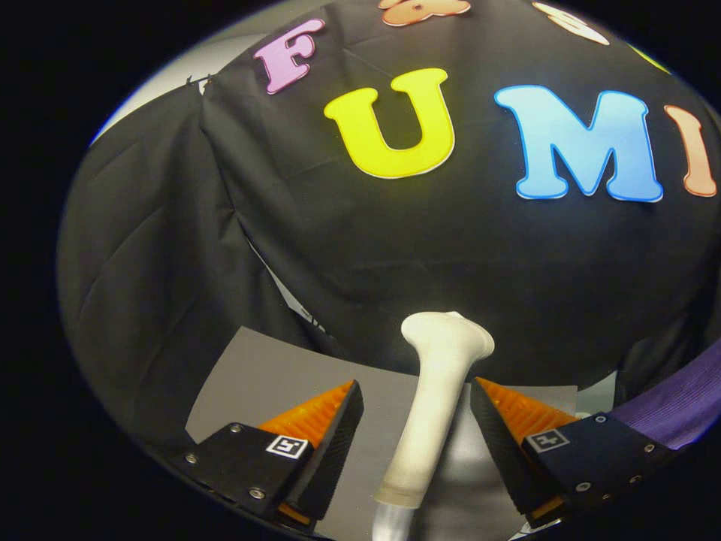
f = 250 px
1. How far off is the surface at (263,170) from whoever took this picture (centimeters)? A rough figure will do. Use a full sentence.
In camera coordinates, the surface at (263,170) has a depth of 65 centimeters.
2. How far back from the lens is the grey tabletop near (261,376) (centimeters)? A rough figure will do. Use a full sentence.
Measured from the camera, the grey tabletop near (261,376) is 31 centimeters away.
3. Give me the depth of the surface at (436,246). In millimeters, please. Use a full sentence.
The distance from the camera to the surface at (436,246) is 608 millimeters.
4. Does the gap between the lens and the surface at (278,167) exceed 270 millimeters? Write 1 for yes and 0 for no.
1
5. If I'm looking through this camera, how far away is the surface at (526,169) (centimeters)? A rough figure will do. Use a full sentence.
The distance from the camera to the surface at (526,169) is 37 centimeters.
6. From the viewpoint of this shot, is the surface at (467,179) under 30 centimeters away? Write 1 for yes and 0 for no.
0
